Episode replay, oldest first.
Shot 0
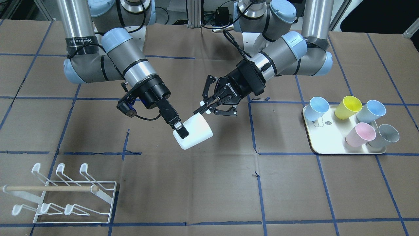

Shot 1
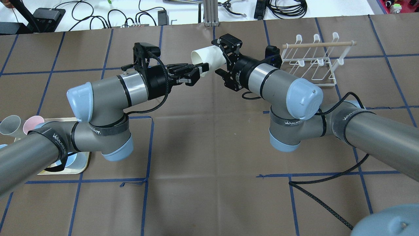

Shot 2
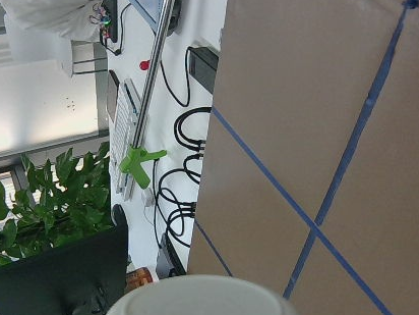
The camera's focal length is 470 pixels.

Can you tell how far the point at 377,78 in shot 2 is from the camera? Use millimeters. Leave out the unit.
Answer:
409
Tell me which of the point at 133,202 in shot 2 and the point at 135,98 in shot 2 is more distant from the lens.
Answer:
point at 133,202 in shot 2
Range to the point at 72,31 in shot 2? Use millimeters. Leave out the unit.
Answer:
1535
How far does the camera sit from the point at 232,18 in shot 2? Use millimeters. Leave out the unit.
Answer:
575
